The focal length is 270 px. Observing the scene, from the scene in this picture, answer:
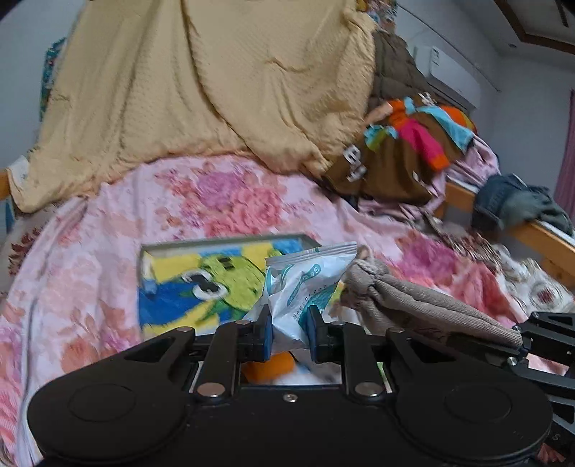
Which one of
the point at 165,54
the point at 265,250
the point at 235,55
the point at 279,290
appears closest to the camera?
the point at 279,290

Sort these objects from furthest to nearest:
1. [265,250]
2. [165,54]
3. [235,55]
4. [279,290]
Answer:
[235,55]
[165,54]
[265,250]
[279,290]

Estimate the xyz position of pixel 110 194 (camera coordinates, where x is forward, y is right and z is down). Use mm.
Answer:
(542, -442, -131)

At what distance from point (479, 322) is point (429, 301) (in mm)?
39

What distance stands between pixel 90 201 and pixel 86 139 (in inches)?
11.57

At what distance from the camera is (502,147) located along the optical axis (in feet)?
6.986

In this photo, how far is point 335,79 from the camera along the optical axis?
0.785 meters

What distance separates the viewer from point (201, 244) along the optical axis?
0.496 metres

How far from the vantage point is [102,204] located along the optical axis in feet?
1.472

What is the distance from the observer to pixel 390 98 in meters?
0.787

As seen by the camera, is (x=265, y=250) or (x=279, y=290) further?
(x=265, y=250)

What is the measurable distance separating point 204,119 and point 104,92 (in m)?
0.404

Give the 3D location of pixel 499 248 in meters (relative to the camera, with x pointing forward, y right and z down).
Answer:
(0.480, 0.478, 0.000)

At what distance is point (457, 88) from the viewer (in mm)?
1405

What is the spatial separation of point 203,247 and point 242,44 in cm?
85.5

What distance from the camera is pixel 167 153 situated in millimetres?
648

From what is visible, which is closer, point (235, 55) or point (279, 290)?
point (279, 290)

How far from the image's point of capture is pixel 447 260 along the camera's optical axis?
509mm

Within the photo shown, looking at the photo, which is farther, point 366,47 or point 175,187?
point 366,47

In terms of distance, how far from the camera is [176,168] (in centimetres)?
64.5

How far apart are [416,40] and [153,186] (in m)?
1.887

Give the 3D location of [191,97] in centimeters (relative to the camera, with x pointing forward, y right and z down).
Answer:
(73.2, -32.3, -48.7)

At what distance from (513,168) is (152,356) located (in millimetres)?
3285
